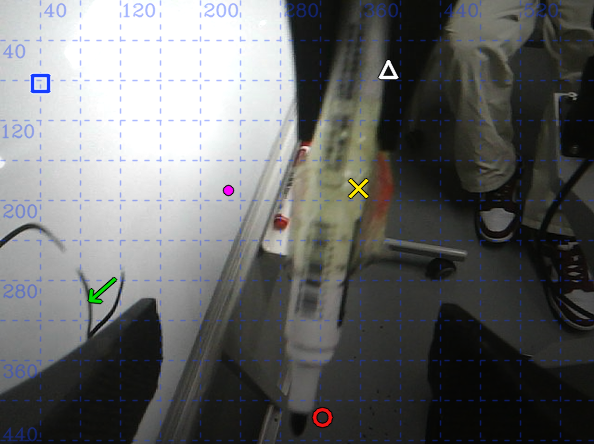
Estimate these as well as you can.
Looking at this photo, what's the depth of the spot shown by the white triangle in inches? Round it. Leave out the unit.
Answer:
4
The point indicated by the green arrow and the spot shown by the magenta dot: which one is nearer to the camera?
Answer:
point indicated by the green arrow
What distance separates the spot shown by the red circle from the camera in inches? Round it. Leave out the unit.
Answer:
40
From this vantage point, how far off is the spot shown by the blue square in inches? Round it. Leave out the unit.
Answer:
10
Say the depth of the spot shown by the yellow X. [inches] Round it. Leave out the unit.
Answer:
4
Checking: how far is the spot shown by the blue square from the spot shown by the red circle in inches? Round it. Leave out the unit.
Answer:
38
